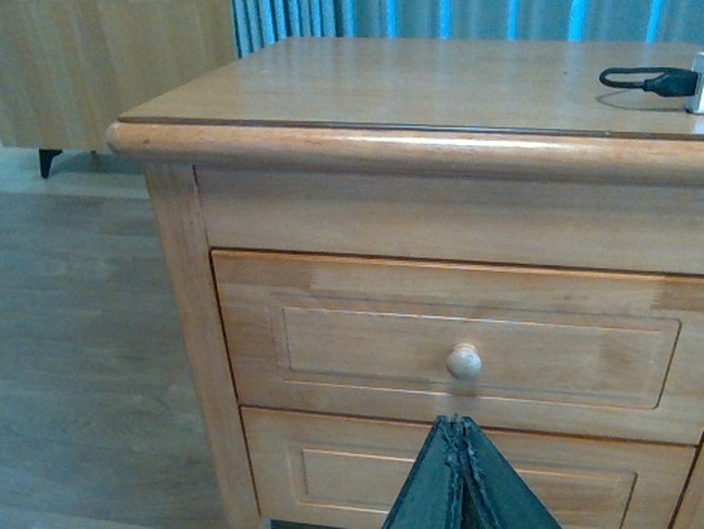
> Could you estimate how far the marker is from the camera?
not in the image
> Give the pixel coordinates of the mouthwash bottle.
mouthwash bottle not visible
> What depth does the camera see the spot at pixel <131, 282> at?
119.8cm
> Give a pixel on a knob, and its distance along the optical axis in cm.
<465, 364>, 41.2cm
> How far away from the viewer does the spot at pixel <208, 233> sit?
42.5cm
